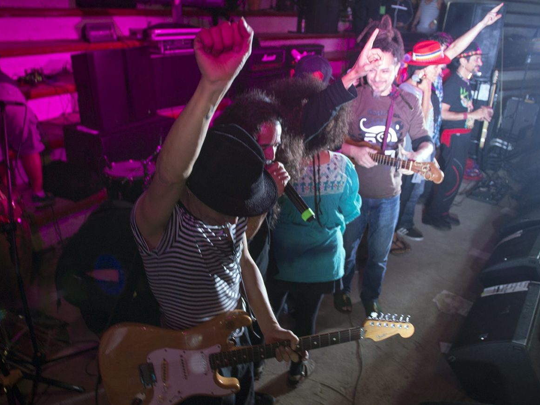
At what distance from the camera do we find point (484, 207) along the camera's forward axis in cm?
464

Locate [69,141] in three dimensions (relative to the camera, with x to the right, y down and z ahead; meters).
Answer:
(-1.66, -0.51, 3.23)

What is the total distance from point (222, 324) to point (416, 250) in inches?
111

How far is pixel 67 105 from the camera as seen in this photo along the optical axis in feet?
12.6

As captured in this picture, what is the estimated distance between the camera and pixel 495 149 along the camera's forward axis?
564 cm

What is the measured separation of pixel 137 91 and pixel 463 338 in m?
3.08

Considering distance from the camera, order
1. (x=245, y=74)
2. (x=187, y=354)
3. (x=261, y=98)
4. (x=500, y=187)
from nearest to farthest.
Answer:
1. (x=187, y=354)
2. (x=261, y=98)
3. (x=245, y=74)
4. (x=500, y=187)

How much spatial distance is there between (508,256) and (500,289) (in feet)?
1.47

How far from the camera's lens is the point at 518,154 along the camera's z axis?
5653mm

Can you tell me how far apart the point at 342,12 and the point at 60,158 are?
4.76 metres

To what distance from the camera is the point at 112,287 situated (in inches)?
84.5

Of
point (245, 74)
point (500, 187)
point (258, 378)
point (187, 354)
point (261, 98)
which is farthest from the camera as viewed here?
point (500, 187)

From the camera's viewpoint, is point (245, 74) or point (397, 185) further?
point (245, 74)

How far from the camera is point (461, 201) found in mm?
4768

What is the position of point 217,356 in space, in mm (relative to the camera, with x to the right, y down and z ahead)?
(-186, 551, 1385)

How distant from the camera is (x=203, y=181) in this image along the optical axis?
1.14 meters

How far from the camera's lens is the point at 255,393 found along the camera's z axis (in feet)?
7.00

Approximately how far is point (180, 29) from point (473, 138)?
4.46m

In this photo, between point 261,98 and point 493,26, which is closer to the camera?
point 261,98

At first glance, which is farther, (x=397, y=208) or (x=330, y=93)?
(x=397, y=208)

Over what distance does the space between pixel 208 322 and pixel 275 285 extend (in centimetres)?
70

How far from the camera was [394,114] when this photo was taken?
2486 mm

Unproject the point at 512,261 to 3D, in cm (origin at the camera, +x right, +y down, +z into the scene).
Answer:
(173, 42, 275)
